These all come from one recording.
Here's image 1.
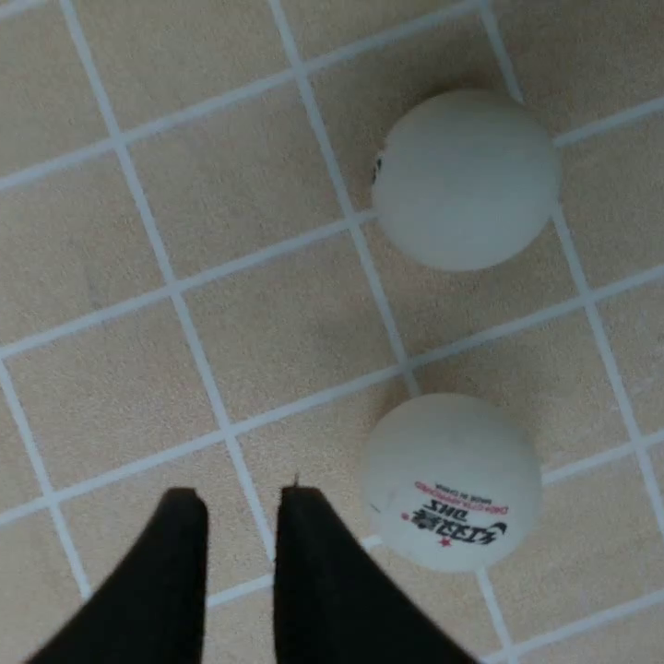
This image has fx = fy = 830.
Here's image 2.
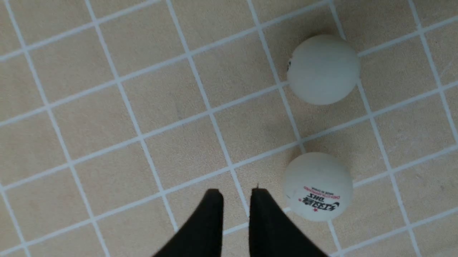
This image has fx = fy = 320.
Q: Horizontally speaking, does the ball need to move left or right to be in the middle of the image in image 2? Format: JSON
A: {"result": "left"}
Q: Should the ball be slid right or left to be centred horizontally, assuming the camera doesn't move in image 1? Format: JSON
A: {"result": "left"}
